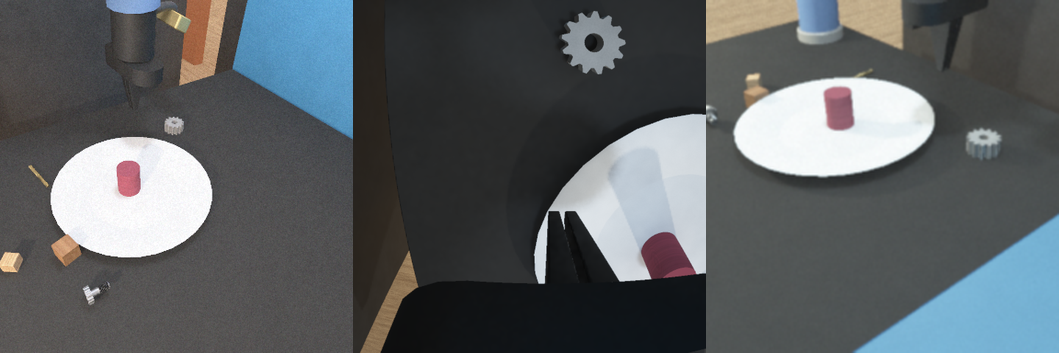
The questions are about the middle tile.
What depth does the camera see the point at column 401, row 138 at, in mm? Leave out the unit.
213
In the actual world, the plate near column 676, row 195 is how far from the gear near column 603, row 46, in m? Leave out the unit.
0.144
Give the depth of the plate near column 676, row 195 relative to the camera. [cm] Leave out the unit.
22.8
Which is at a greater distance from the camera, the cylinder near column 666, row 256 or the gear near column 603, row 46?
cylinder
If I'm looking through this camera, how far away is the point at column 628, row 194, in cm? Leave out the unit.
22.7
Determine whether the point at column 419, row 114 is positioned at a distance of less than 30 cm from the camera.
Yes
